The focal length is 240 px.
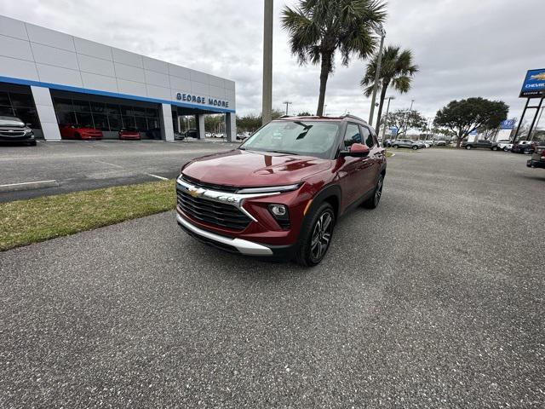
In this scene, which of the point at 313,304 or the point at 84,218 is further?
the point at 84,218

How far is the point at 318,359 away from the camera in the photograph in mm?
1690

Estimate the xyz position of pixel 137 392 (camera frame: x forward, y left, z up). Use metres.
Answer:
(1.43, 0.80, -1.11)

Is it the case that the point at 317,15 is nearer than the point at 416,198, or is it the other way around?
the point at 416,198

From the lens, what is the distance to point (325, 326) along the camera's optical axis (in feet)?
6.47

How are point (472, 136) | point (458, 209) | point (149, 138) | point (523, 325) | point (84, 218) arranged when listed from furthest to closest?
point (472, 136) → point (149, 138) → point (458, 209) → point (84, 218) → point (523, 325)

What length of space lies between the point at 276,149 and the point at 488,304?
2792mm

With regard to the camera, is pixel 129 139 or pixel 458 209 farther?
pixel 129 139

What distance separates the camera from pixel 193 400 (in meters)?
1.40

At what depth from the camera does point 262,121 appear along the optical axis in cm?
664

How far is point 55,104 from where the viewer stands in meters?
22.3

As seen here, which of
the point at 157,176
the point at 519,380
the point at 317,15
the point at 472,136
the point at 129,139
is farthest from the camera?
the point at 472,136

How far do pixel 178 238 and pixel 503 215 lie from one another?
6353 mm

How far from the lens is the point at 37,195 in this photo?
4840mm

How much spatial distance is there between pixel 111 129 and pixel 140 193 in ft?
87.2

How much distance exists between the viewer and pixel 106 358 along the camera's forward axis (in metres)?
1.63

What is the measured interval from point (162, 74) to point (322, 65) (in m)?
19.4

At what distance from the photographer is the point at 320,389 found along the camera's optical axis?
1490 millimetres

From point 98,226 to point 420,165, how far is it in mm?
15157

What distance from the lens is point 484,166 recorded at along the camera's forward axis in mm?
14117

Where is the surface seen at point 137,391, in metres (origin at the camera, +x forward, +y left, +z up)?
(1.43, 0.80, -1.11)

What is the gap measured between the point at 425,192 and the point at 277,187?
646 centimetres

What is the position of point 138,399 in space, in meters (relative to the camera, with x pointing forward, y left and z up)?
(1.39, 0.78, -1.13)
